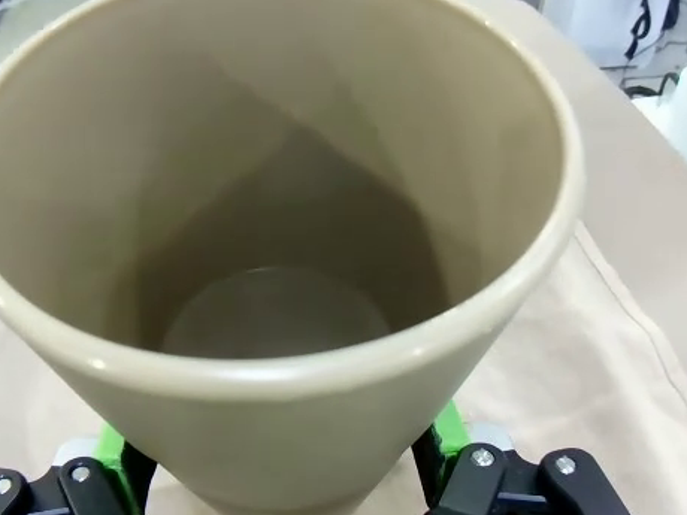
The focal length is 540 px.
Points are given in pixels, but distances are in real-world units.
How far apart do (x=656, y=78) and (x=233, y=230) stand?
228.2 cm

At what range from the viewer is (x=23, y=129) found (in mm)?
83

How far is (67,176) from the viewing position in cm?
9.8

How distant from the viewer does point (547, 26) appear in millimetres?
439

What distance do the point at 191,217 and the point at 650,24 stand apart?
2.136 m

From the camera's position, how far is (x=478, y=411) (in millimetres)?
230

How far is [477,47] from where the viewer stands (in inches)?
3.73

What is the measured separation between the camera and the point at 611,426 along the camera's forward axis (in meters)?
0.208

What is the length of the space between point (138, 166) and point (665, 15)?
2.206m

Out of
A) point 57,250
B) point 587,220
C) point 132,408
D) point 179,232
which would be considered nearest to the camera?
point 132,408

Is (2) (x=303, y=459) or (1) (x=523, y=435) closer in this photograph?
(2) (x=303, y=459)

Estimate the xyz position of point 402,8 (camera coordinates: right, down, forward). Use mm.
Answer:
(12, -50, 102)

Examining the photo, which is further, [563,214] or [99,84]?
[99,84]

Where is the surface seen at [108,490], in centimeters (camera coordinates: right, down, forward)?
(-4.4, 4.5, 9.0)

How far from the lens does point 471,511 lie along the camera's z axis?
8.9 centimetres

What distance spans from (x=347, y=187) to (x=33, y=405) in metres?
0.205

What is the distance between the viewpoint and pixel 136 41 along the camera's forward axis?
0.330 ft

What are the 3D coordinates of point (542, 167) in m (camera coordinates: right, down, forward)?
(0.032, -0.014, 0.081)

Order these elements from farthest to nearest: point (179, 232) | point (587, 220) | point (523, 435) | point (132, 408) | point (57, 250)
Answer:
1. point (587, 220)
2. point (523, 435)
3. point (179, 232)
4. point (57, 250)
5. point (132, 408)

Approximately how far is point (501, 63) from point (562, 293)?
18.7 cm

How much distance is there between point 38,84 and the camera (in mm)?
85

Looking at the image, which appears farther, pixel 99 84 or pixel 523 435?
pixel 523 435

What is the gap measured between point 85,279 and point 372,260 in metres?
0.076
